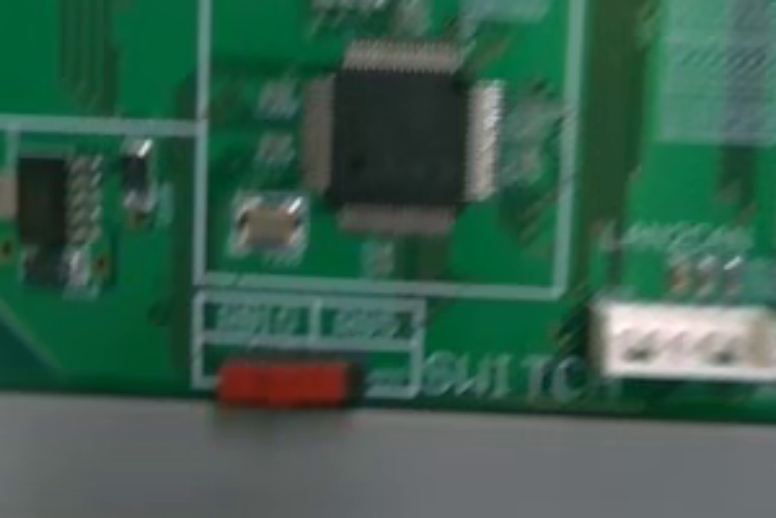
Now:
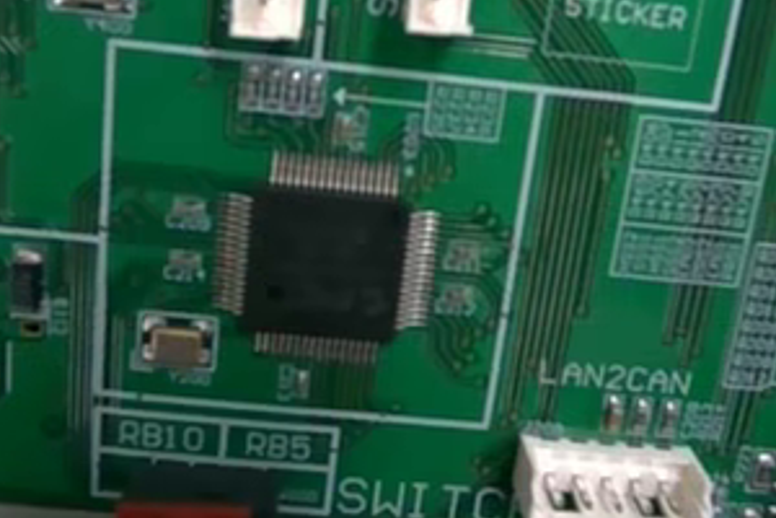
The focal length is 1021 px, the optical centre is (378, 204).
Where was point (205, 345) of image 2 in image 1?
[296, 224]
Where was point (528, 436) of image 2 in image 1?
[601, 300]
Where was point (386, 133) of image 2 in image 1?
[446, 15]
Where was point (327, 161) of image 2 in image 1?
[395, 43]
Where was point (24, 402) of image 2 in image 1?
[134, 292]
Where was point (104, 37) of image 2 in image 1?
out of view
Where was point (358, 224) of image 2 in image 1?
[426, 98]
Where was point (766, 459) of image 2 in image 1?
out of view
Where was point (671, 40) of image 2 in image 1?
out of view
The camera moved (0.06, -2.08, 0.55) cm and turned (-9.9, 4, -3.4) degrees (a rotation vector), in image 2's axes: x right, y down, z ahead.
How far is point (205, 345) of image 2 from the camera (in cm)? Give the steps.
Same point in image 1: (296, 224)
Lens distortion: small
With the camera's turn undone = (296, 224) rotated by (9.9, -4, 3.4) degrees = (226, 39)
Disparity in y = 39 - 345 = -306 px
Pixels from centre = 39 - 204 = -165 px
Depth = (focal length * move down - pixels from centre * move ahead) / disparity = (1021 * (-2.08) - (-165) * 0.55) / (-306) = (-2123.68 - (-90.75)) / (-306) = -2032.93 / (-306) = 6.6 cm
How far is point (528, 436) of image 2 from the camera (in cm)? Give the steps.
Same point in image 1: (601, 300)
Lens distortion: small
With the camera's turn undone = (601, 300) rotated by (9.9, -4, 3.4) degrees = (526, 134)
Disparity in y = 134 - 436 = -302 px
Pixels from centre = 134 - 204 = -70 px
Depth = (focal length * move down - pixels from centre * move ahead) / disparity = (1021 * (-2.08) - (-70) * 0.55) / (-302) = (-2123.68 - (-38.5)) / (-302) = -2085.18 / (-302) = 6.9 cm
